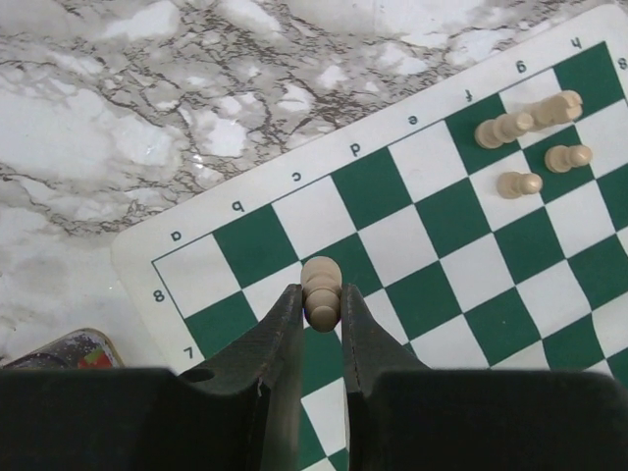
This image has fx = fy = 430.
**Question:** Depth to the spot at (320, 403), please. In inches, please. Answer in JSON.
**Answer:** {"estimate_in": 9.9}

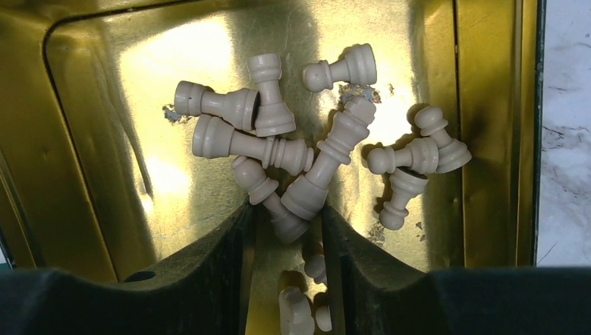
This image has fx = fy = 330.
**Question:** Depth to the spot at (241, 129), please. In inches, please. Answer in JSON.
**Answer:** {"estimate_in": 5.2}

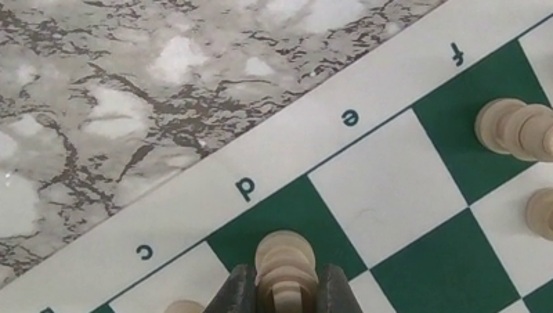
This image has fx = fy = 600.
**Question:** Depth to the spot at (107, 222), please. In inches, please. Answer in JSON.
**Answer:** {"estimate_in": 7.2}

